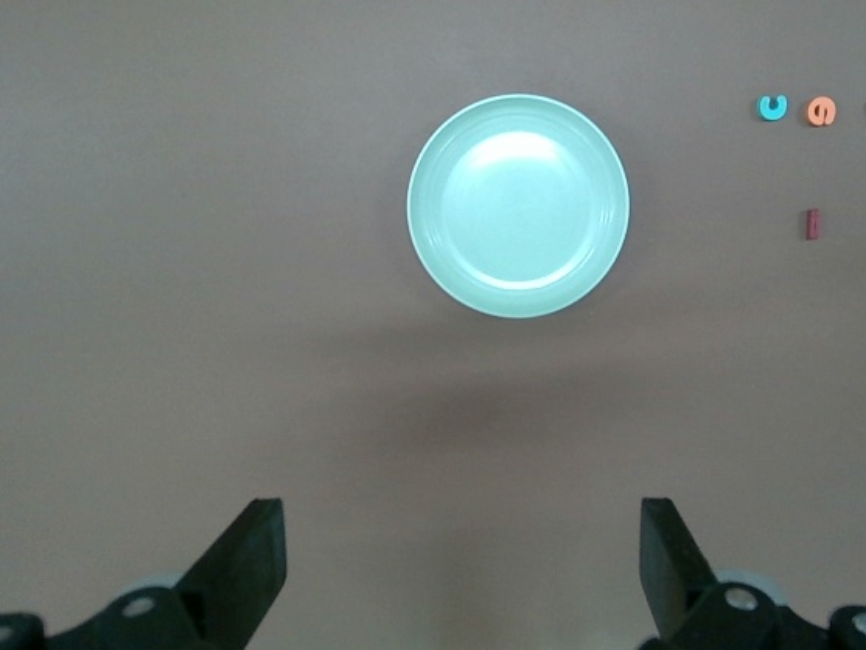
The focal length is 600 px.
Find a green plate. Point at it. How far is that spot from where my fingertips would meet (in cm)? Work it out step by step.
Where the fingertips would meet: pixel (464, 511), depth ≈ 16.4 cm
Green plate: pixel (520, 190), depth ≈ 55.1 cm
Ahead = object depth - fingertip depth = 55.1 - 16.4 = 38.7 cm
Right of the fingertips ≈ 2.6 cm
Down from the fingertips ≈ -14.7 cm
Distance = sqrt(ahead^2 + right^2 + down^2) = sqrt(38.7^2 + 2.6^2 + (-14.7)^2) = 41.5 cm
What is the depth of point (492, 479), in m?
0.603
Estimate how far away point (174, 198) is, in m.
0.553
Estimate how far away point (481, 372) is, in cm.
58.5
